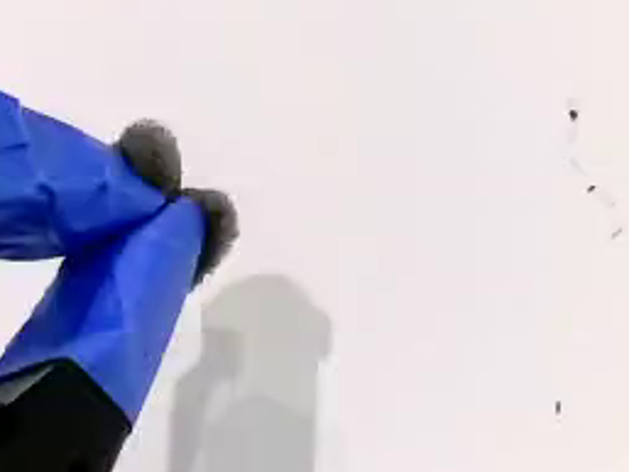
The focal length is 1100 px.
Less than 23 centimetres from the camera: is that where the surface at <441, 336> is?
Yes.
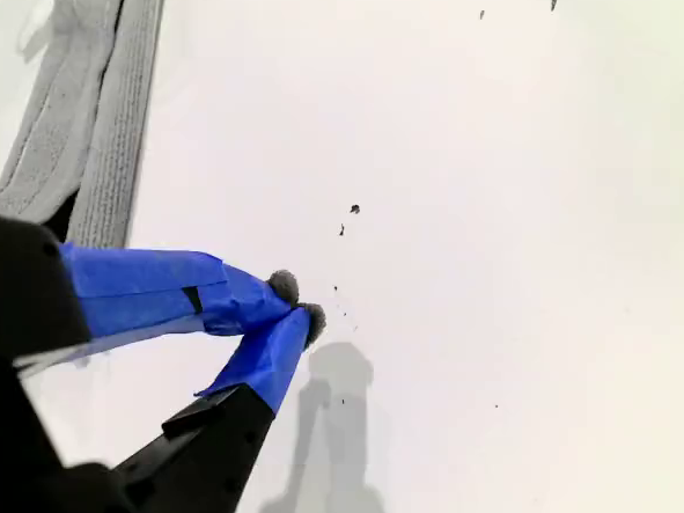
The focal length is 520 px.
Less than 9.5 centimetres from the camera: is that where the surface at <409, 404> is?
No.
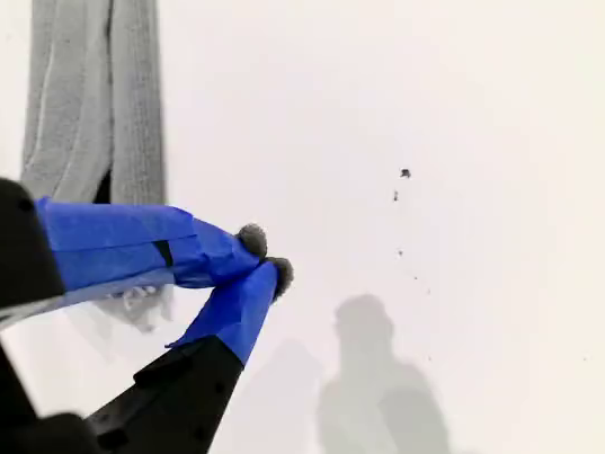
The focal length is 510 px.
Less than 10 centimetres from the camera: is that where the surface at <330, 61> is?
No.
